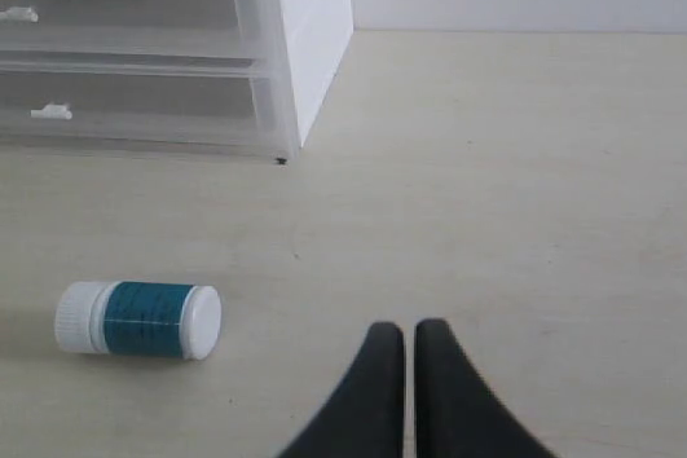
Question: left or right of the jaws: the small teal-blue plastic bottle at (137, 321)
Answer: left

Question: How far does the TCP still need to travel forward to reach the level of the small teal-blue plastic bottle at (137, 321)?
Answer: 0.169 meters

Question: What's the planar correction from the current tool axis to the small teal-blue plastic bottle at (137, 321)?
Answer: 0.130 meters left and 0.094 meters down

